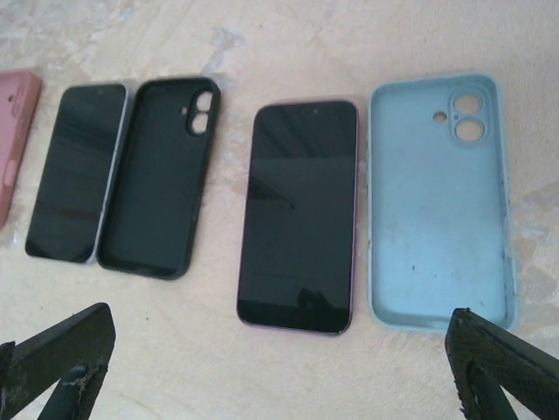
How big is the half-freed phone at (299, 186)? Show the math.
Real span ≈ 14.4 cm
Opposite edges: (293, 328), (304, 103)
Span in pixels = √((304 − 293)² + (328 − 103)²) = 225 px
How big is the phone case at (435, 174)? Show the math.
Real span ≈ 15.3 cm
Opposite edges: (431, 78), (444, 330)
Span in pixels = √((444 − 431)² + (330 − 78)²) = 252 px
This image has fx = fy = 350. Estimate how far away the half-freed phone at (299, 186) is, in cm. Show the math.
Distance = focal length × real span / span in pixels = 350 × 14.4 / 225 = 22.4 cm
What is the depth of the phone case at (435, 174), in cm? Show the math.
Distance = focal length × real span / span in pixels = 350 × 15.3 / 252 = 21.2 cm
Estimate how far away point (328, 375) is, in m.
0.198
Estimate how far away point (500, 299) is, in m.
0.184
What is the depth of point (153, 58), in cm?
28.8
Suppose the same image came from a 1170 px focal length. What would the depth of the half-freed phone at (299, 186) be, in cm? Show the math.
Distance = focal length × real span / span in pixels = 1170 × 14.4 / 225 = 74.9 cm
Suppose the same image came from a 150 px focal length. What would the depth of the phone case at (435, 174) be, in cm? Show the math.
Distance = focal length × real span / span in pixels = 150 × 15.3 / 252 = 9.1 cm
